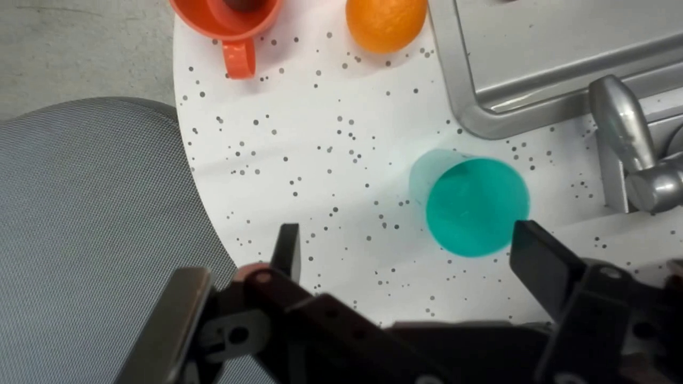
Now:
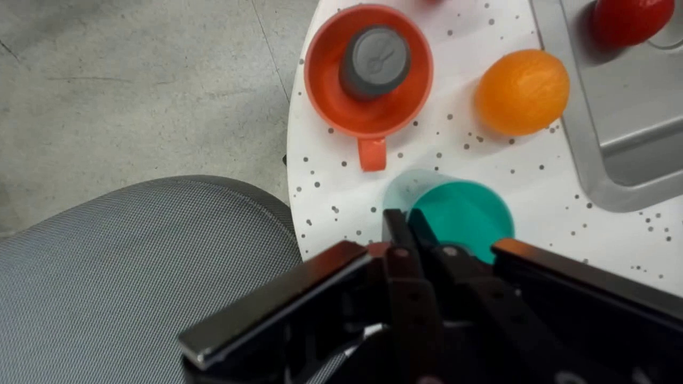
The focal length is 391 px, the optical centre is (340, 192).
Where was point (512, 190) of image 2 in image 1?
[387, 111]
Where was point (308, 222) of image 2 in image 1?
[194, 130]
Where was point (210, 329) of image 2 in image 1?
on the gripper
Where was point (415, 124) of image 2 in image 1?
[296, 40]
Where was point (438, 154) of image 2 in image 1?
[318, 72]
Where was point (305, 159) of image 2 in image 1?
[190, 68]
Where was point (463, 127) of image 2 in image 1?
[342, 46]
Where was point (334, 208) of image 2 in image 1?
[218, 118]
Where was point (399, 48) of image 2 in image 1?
out of view
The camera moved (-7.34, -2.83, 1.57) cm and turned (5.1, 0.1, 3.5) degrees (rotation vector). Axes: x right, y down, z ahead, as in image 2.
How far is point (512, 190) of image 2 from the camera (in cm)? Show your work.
Match in image 1: (387, 111)
Lens distortion: small
With the camera's turn undone = (387, 111) rotated by (-5.1, -0.1, -3.5) degrees = (382, 144)
Disparity in x = 382 - 512 = -130 px
Pixels from centre = 382 - 340 = 42 px
Depth = (focal length * move right - pixels from centre * move ahead) / disparity = (391 * (-7.34) - 42 * 1.57) / (-130) = (-2869.94 - 65.94) / (-130) = -2935.88 / (-130) = 22.6 cm
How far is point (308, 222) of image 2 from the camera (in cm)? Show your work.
Match in image 1: (194, 130)
Lens distortion: small
With the camera's turn undone = (194, 130) rotated by (-5.1, -0.1, -3.5) degrees = (192, 174)
Disparity in x = 192 - 308 = -116 px
Pixels from centre = 192 - 340 = -148 px
Depth = (focal length * move right - pixels from centre * move ahead) / disparity = (391 * (-7.34) - (-148) * 1.57) / (-116) = (-2869.94 - (-232.36)) / (-116) = -2637.58 / (-116) = 22.7 cm
